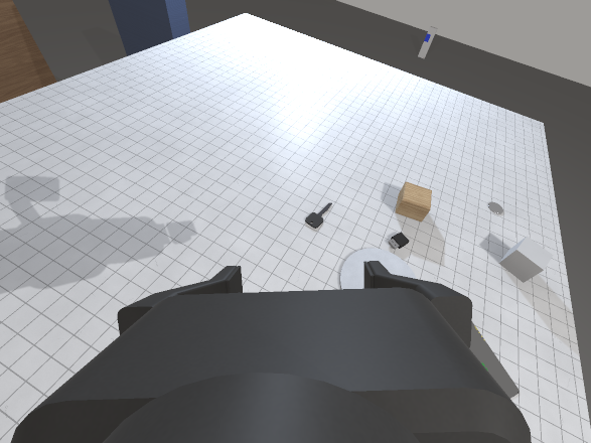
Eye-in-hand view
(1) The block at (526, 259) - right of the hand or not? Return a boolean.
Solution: true
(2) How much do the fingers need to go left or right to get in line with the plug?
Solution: right by 121 mm
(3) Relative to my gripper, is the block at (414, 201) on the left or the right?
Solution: right
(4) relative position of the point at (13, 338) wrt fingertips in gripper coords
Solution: left by 279 mm, then down by 106 mm, then forward by 112 mm
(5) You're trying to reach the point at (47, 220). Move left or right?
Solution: left
